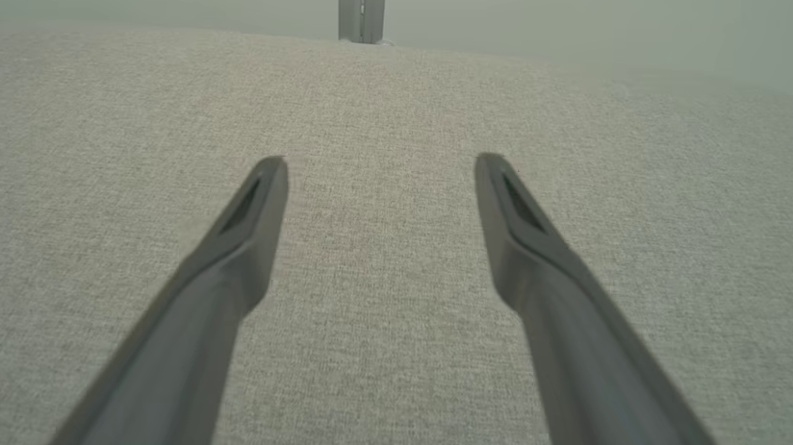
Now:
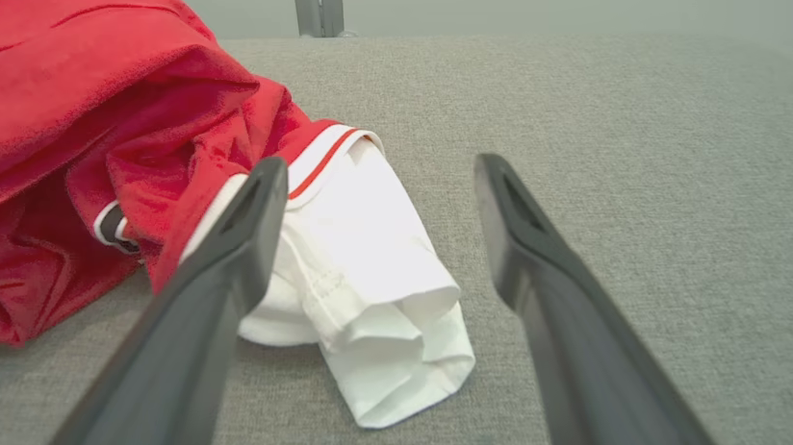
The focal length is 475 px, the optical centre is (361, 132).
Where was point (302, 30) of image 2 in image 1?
[341, 34]
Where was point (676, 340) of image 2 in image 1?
[700, 362]
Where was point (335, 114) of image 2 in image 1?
[384, 117]
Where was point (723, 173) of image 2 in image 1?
[753, 214]
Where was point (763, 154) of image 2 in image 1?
[792, 201]
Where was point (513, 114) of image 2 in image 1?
[553, 137]
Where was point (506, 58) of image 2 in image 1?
[548, 82]
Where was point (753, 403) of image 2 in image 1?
[769, 426]
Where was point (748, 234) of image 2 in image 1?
[773, 274]
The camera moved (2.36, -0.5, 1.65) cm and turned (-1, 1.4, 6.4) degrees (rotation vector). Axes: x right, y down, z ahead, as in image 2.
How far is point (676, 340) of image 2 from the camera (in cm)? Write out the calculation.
In image 1: (700, 362)
Lens distortion: small
Corrected for the turn = (700, 362) rotated by (1, -1.4, -6.4) degrees = (703, 311)
Disparity in y = 311 - 340 = -29 px
Pixels from centre = 311 - 132 = 179 px
Depth = (focal length * move down - pixels from centre * move ahead) / disparity = (475 * (-0.5) - 179 * 1.65) / (-29) = (-237.5 - 295.35) / (-29) = -532.85 / (-29) = 18.4 cm
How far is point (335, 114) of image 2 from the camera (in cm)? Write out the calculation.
In image 1: (384, 117)
Lens distortion: small
Corrected for the turn = (384, 117) rotated by (1, -1.4, -6.4) degrees = (370, 107)
Disparity in x = 370 - 335 = 35 px
Pixels from centre = 370 - 361 = 9 px
Depth = (focal length * move right - pixels from centre * move ahead) / disparity = (475 * 2.36 - 9 * 1.65) / 35 = (1121 - 14.85) / 35 = 1106.15 / 35 = 31.6 cm
